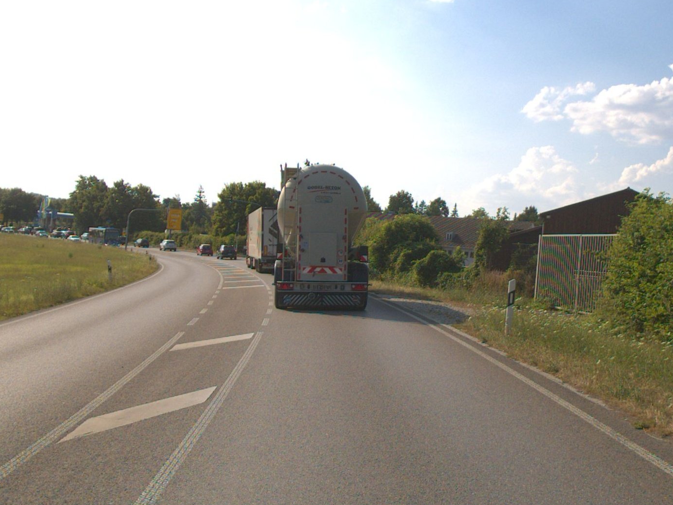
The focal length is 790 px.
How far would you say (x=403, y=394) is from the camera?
8562 mm

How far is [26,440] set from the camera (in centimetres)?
644

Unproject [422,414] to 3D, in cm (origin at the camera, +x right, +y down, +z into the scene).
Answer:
(82, 148, 750)

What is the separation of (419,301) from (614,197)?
125ft

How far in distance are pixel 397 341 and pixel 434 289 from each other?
21.4 m

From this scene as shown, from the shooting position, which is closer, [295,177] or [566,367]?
[566,367]

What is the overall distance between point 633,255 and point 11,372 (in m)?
11.7

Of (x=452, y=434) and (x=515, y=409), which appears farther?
(x=515, y=409)

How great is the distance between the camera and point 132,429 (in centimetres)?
695

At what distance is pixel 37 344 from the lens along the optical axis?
13.2 m

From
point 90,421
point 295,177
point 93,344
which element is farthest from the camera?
point 295,177

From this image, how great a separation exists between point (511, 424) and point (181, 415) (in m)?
3.07

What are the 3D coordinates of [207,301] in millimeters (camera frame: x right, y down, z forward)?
(-3900, 1418, 24029)

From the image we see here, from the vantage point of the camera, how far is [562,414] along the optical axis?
7651 mm

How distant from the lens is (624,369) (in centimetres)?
966

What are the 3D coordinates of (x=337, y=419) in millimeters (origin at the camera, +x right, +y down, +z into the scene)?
(13, 1475, 7326)

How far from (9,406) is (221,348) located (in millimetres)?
4877

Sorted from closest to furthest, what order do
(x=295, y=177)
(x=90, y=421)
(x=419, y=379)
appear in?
1. (x=90, y=421)
2. (x=419, y=379)
3. (x=295, y=177)

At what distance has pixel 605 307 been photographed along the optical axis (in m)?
16.8

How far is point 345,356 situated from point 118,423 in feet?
16.7

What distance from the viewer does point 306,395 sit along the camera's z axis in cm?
853

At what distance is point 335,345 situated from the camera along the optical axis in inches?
521

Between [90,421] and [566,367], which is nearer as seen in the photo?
[90,421]
